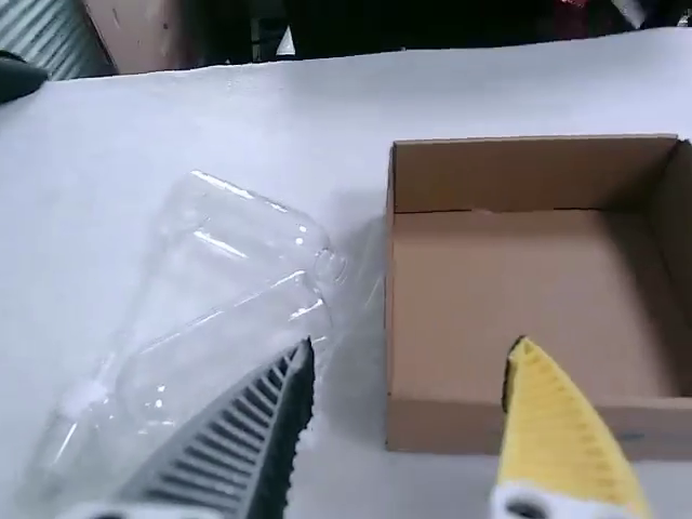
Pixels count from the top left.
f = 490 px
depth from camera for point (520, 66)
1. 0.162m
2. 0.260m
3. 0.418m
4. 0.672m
3
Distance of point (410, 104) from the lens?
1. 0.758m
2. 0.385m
2
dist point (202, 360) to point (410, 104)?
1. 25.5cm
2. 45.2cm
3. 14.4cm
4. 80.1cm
1
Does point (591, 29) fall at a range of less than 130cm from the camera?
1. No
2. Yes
2
